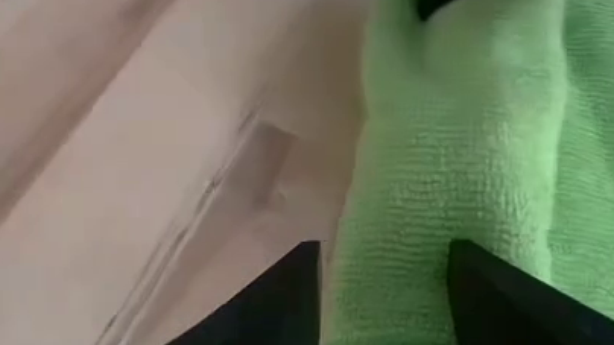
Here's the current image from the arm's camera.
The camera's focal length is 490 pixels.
Pick the nearer of the spot at (359, 335) and the spot at (3, 167). That would be the spot at (359, 335).
How far apart, point to point, are the spot at (522, 102) and the spot at (3, 167) in inches? A rough figure will do. That's roughly 5in.
Tell me how far into the scene the spot at (43, 315) sits, measured from the camera. Answer in inches. A rough figure will do. The camera is 5in from the spot at (43, 315).
